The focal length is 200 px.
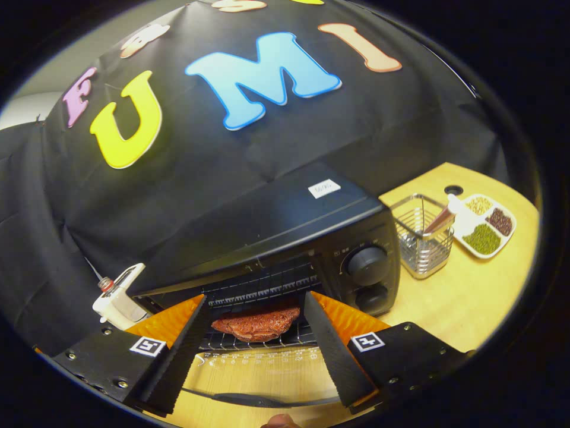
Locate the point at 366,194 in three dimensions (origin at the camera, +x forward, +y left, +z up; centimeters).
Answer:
(15.8, -7.2, 1.9)

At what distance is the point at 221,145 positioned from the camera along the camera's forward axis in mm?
421

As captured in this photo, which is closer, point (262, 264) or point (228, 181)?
point (262, 264)

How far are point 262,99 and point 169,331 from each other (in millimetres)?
498

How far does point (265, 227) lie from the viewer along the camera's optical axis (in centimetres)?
17.9

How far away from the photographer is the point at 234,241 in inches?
7.21

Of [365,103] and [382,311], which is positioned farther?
[365,103]

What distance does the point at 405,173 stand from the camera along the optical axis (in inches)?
18.12

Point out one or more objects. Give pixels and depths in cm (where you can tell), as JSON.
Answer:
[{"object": "black electric oven", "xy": [281, 229], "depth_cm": 16.5}, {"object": "wire basket", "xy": [420, 238]}]

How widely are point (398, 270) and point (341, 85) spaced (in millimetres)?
476

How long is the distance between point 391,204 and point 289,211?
35.6 cm

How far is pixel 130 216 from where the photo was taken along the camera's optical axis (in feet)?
1.561

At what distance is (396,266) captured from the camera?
0.157 meters

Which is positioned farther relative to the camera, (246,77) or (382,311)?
(246,77)

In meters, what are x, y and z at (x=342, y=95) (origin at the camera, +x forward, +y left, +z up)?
(0.379, -0.161, 0.333)

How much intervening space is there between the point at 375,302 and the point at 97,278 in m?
1.068

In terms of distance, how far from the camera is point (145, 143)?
0.385m

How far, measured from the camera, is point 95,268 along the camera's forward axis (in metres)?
0.522
